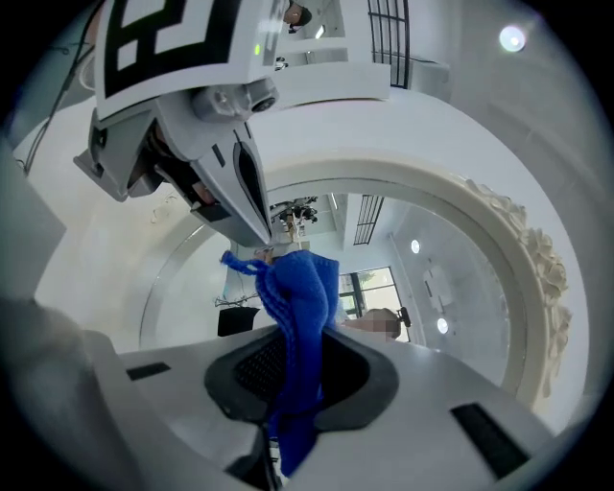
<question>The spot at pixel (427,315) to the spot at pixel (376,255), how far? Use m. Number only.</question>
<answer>3.19</answer>
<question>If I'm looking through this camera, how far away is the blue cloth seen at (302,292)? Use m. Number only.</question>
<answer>0.09</answer>
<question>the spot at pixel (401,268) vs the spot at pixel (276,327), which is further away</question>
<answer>spot at pixel (401,268)</answer>
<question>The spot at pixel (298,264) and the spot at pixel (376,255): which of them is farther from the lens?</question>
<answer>spot at pixel (376,255)</answer>
